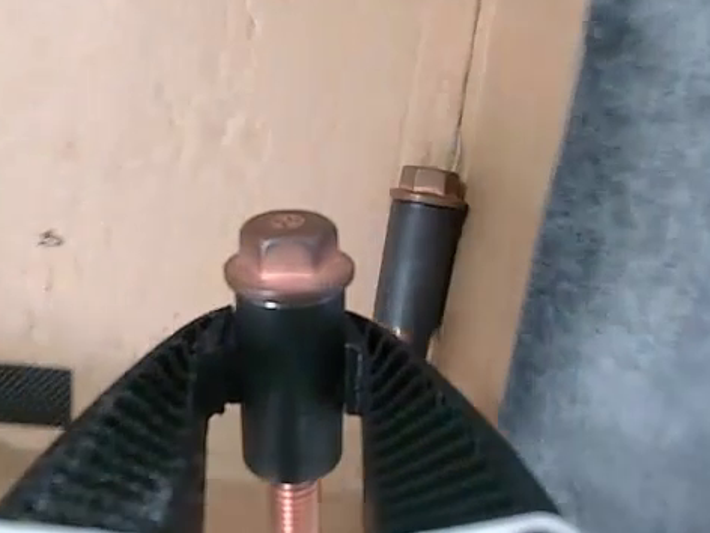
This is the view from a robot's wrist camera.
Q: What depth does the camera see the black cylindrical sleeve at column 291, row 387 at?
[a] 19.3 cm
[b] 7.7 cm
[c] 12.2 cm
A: [c]
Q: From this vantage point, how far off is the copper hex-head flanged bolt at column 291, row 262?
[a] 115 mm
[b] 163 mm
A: [a]
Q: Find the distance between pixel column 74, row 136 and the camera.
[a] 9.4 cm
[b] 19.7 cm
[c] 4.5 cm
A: [b]
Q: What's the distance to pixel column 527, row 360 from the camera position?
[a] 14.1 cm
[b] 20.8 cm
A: [b]
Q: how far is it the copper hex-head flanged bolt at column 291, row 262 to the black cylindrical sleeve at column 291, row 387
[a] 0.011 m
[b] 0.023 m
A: [b]
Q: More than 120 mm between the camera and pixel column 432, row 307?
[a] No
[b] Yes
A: [b]
